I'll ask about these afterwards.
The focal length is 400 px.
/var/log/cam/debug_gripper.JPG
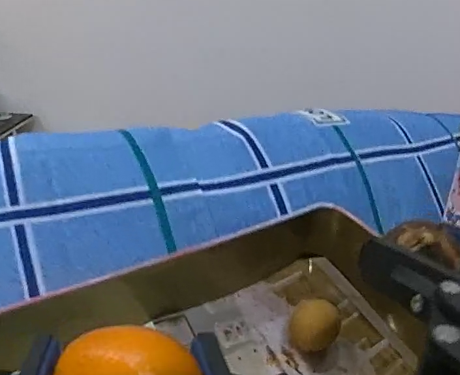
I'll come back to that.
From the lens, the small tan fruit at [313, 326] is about 0.180 m away.
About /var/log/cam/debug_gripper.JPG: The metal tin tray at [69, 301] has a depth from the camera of 0.144 m.
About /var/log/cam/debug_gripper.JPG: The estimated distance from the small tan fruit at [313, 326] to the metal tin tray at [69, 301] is 0.112 m.
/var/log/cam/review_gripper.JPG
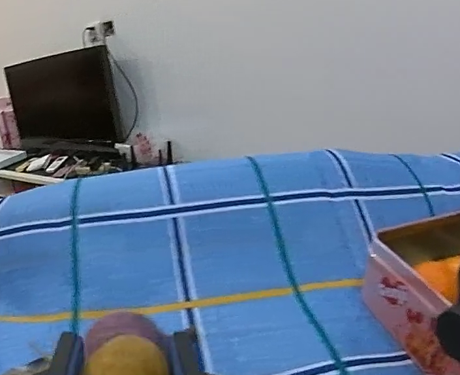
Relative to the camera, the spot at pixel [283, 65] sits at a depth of 1.378 m.
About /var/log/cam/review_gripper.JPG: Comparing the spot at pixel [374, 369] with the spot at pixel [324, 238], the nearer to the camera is the spot at pixel [374, 369].
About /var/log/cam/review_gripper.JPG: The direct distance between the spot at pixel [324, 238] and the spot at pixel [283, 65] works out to 1.175 m.
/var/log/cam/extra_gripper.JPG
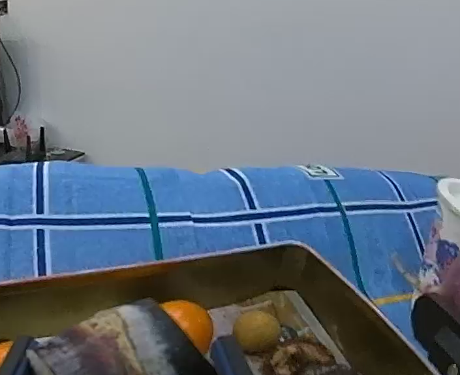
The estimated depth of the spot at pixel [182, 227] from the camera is 0.273 m.
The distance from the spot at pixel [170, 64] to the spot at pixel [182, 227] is 1.106 m.
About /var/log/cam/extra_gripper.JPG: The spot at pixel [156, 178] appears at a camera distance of 0.299 m.
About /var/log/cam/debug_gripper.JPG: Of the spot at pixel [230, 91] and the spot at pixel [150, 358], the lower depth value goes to the spot at pixel [150, 358].
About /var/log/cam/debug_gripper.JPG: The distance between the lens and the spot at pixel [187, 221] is 0.222 m.
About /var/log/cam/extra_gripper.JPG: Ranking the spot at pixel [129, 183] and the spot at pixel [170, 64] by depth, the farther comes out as the spot at pixel [170, 64].
